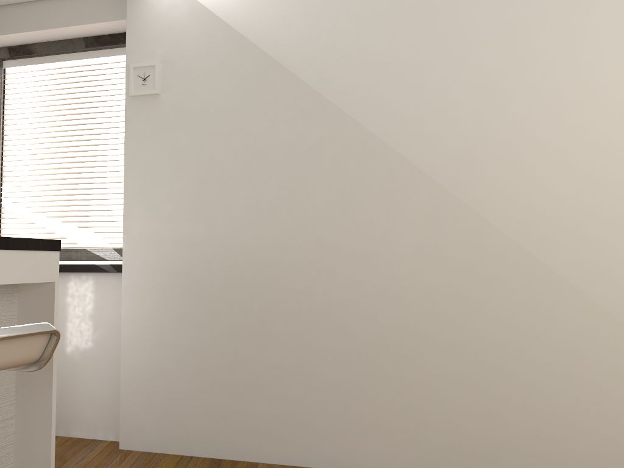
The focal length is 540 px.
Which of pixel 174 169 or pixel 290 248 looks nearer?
pixel 290 248

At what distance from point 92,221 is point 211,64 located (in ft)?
4.22

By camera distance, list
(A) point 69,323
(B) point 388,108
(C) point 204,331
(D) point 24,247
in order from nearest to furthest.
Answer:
(D) point 24,247
(B) point 388,108
(C) point 204,331
(A) point 69,323

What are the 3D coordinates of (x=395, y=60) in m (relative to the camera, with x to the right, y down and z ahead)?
(0.42, -0.87, 2.70)

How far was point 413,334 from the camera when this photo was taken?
2.61 metres

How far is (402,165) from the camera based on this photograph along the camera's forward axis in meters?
2.67

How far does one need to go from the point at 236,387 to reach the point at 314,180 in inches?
45.5

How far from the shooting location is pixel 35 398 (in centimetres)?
250

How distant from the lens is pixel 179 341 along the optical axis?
292 centimetres

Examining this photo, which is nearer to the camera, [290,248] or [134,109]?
[290,248]

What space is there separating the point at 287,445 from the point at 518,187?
5.59 feet

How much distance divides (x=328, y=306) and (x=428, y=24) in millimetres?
1484

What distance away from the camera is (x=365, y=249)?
2693 mm

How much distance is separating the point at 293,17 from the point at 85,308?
2046 millimetres

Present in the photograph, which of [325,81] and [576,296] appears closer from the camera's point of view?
[576,296]

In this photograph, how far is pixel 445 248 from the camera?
2.60 meters

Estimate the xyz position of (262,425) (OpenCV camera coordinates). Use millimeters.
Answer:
(-256, 986, 2780)

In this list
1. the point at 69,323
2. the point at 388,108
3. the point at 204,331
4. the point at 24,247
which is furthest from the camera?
the point at 69,323

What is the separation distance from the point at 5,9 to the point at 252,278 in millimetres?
2433

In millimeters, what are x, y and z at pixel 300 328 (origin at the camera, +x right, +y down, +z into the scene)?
(-61, 483, 2756)

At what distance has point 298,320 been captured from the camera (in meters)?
2.76

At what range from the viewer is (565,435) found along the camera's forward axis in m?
2.43

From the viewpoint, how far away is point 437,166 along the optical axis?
8.61 ft
